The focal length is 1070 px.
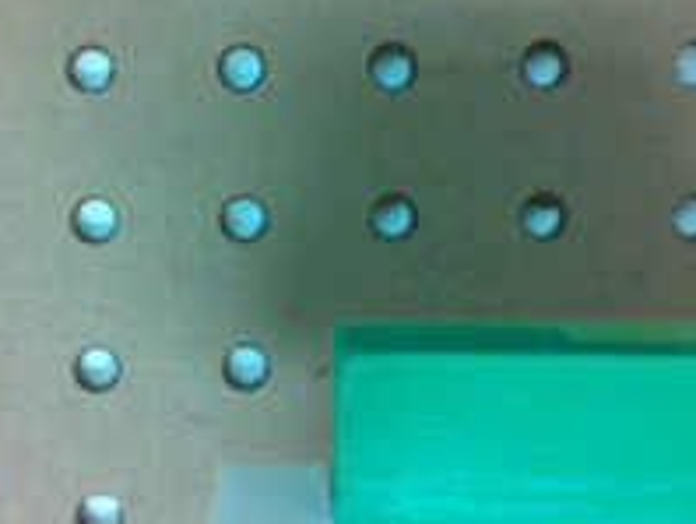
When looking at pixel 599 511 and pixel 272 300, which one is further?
pixel 272 300

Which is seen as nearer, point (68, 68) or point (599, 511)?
point (599, 511)

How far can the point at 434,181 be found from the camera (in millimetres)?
175

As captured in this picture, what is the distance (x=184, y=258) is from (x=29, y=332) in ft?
0.092

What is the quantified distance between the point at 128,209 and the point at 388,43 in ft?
0.164

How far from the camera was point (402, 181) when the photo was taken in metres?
0.174

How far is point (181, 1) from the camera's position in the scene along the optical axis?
17.0cm

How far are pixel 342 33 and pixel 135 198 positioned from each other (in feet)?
0.141

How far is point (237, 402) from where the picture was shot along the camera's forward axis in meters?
0.177

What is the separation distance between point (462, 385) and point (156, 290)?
0.238 feet

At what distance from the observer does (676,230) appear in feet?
0.583

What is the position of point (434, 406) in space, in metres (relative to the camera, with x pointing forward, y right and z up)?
(0.118, 0.009, -0.016)

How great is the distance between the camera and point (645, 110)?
0.573ft

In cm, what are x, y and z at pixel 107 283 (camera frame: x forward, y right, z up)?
(17.5, -3.9, -0.3)

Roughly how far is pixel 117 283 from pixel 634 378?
89mm

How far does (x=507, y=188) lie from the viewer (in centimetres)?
17.5

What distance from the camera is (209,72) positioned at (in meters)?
0.172

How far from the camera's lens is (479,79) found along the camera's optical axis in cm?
17.3

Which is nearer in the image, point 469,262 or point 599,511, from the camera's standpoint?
point 599,511

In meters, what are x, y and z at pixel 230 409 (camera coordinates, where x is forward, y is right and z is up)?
(0.178, -0.019, -0.024)

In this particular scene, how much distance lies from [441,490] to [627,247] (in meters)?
0.073
